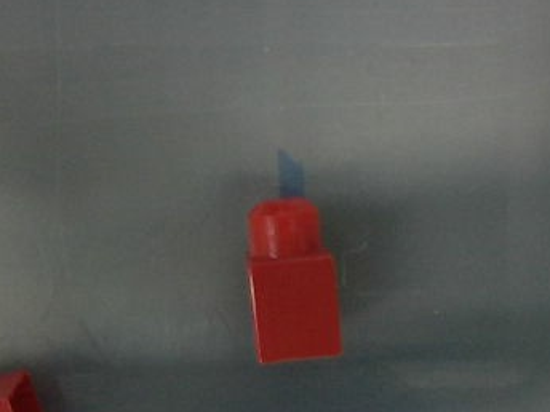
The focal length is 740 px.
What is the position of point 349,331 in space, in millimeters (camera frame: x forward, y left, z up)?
(304, -31, -52)

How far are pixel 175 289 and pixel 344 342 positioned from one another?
0.240 ft

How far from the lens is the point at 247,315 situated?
0.984 feet

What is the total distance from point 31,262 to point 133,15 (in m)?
0.10

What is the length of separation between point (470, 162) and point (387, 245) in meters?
0.05

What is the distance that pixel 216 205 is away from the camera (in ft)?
0.96

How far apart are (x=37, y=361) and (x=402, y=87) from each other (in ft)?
0.60

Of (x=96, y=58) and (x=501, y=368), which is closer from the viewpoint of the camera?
(x=96, y=58)

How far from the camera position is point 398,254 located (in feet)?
0.99

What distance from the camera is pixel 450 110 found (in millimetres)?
297

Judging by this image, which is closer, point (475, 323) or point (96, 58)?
point (96, 58)

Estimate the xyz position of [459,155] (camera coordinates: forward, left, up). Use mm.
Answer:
(300, -75, 20)

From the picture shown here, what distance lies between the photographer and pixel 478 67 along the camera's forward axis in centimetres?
29.6

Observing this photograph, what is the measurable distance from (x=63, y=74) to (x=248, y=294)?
0.368 feet

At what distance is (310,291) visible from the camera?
0.864 ft

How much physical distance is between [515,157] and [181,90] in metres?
0.14

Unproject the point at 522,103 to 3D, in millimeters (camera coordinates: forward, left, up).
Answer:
(299, -99, 41)

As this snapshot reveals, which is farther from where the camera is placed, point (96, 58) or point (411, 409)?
point (411, 409)

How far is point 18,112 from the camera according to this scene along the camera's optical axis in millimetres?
284

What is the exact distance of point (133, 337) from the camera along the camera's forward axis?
297 millimetres

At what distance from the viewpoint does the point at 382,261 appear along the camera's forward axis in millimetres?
302
